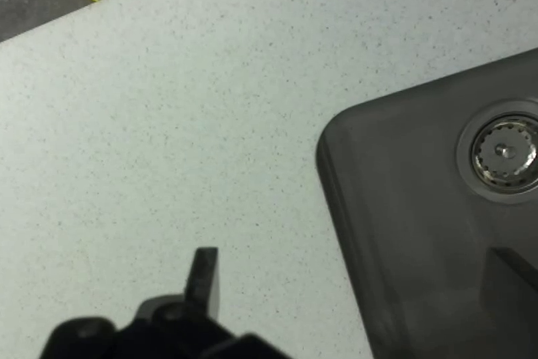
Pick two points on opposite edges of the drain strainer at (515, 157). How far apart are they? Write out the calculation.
Real size ≈ 11.3 cm
Opposite edges: (515, 99), (515, 202)
Apparent size = 202 − 99 = 103 px
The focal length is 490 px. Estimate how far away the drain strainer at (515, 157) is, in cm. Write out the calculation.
Distance from the camera = focal length × real size ÷ apparent size = 490 × 11.3 ÷ 103 = 53.8 cm
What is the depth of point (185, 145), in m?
0.435
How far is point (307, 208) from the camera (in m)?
0.426
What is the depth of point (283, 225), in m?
0.434
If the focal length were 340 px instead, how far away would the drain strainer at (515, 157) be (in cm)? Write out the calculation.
Distance from the camera = focal length × real size ÷ apparent size = 340 × 11.3 ÷ 103 = 37.3 cm
